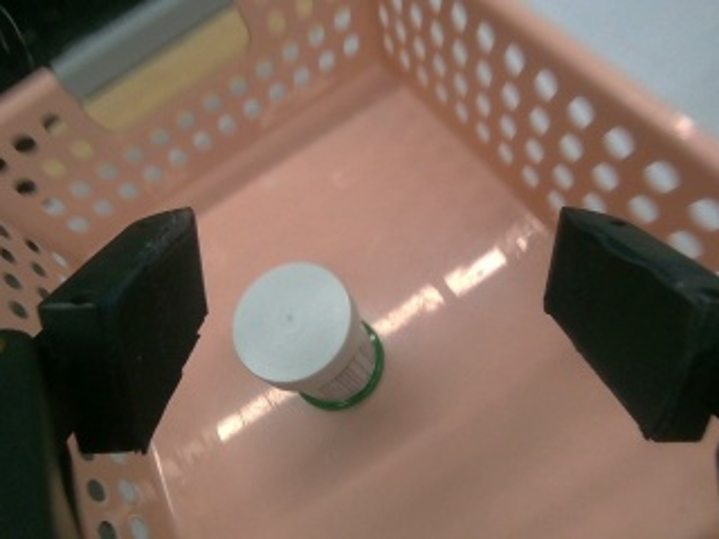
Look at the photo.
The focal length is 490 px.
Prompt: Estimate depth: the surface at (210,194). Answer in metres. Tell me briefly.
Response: The camera sees the surface at (210,194) at a depth of 0.254 metres.

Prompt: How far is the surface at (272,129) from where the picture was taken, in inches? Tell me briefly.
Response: Measured from the camera, the surface at (272,129) is 10.1 inches away.

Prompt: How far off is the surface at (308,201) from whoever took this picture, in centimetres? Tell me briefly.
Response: The camera sees the surface at (308,201) at a depth of 24.0 centimetres.

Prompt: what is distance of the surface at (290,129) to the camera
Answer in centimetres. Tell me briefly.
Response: Looking through the camera, the surface at (290,129) is about 25.8 centimetres away.

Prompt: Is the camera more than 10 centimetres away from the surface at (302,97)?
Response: Yep

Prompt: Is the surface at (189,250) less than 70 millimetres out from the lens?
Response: Nope

